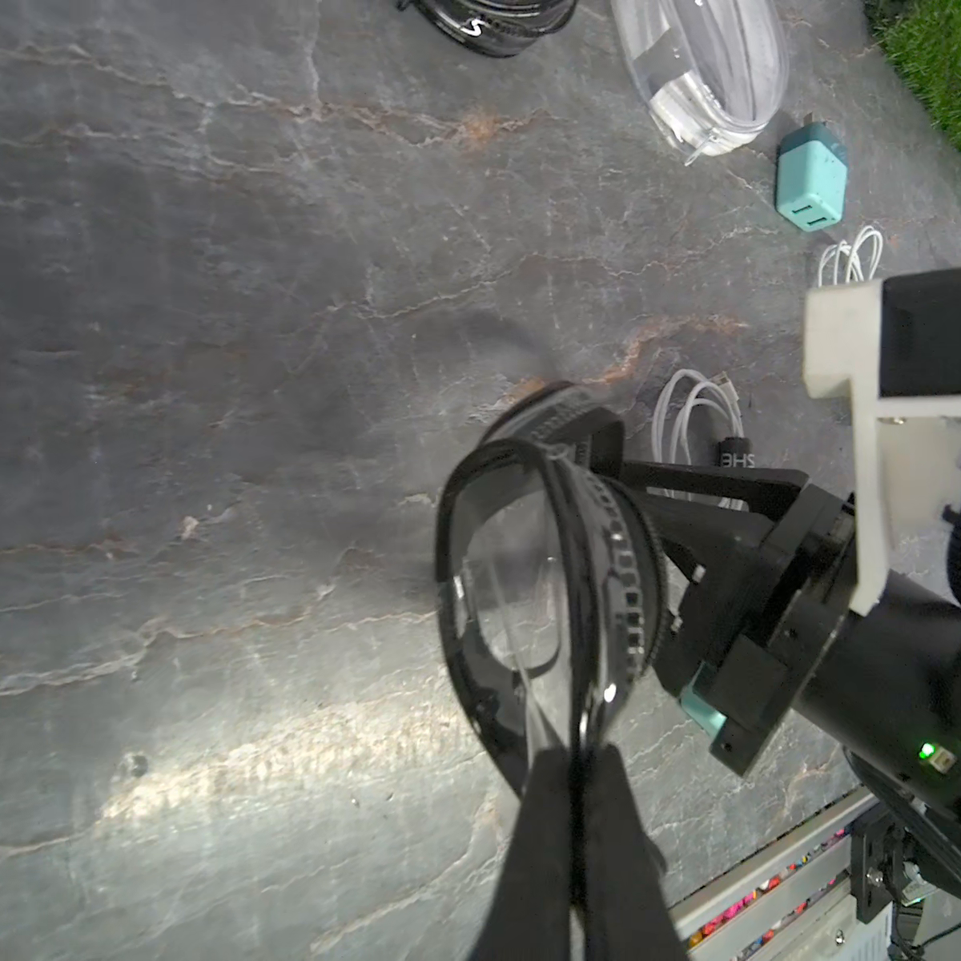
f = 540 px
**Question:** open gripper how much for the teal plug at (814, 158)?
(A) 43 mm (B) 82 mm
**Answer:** A

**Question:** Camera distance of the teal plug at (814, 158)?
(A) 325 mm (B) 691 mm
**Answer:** A

